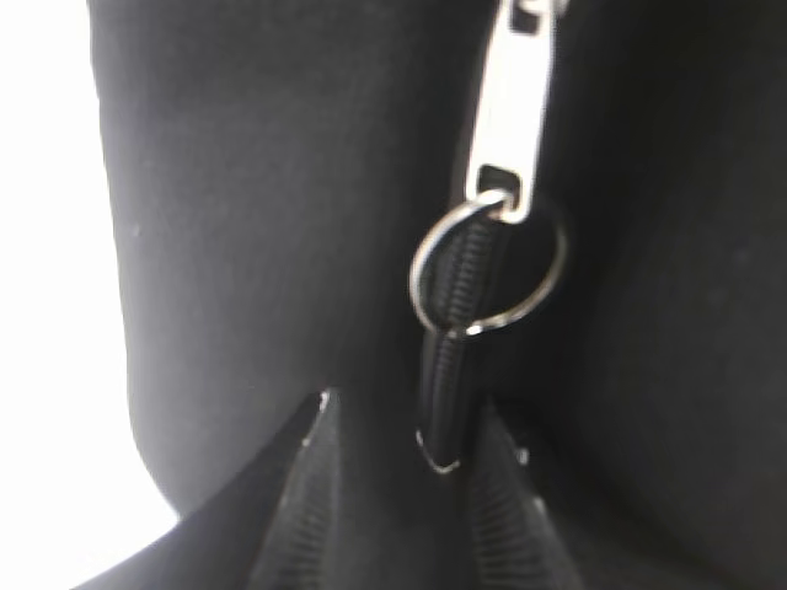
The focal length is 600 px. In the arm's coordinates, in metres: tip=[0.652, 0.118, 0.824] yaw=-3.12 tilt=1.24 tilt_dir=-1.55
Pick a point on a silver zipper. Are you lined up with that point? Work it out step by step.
Silver zipper: pixel (487, 246)
Where the gripper would land if lowered vertically: (405, 434)
Gap right in the image: about 0.012 m
Gap up in the image: about 0.004 m
Image right, in the arm's axes = (cos(yaw), sin(yaw)) = (cos(-3.12), sin(-3.12)) = (-1.000, -0.022)
Image up, in the arm's axes = (-sin(yaw), cos(yaw)) = (0.022, -1.000)
Move = gap right * image right + gap up * image up = 0.012 * (-1.000, -0.022) + 0.004 * (0.022, -1.000) = (-0.012, -0.004) m
Goal = tip + move = (0.652, 0.118) + (-0.012, -0.004) = (0.640, 0.114) m
Distance to move = sqrt((-0.012)^2 + (-0.004)^2) = 0.013 m
Lined up (within 0.02 m)? 0.013 < 0.02, so yes
